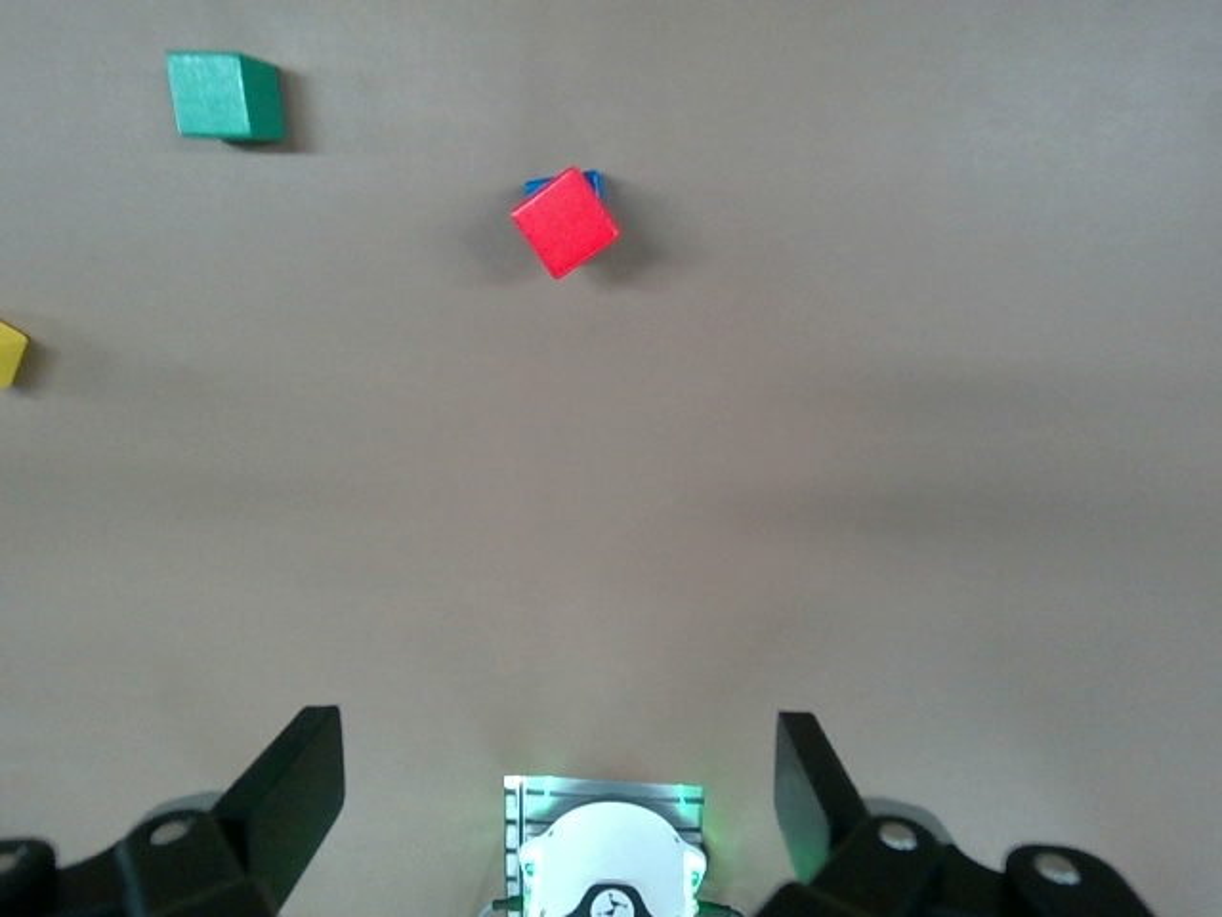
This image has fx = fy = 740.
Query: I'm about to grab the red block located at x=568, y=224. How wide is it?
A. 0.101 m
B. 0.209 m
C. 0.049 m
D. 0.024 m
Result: C
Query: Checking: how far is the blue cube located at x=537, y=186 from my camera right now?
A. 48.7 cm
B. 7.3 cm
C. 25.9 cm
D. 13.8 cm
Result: A
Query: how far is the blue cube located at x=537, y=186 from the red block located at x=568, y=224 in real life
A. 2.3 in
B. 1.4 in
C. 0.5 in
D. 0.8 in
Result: A
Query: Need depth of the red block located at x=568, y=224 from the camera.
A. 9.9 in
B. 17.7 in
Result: B
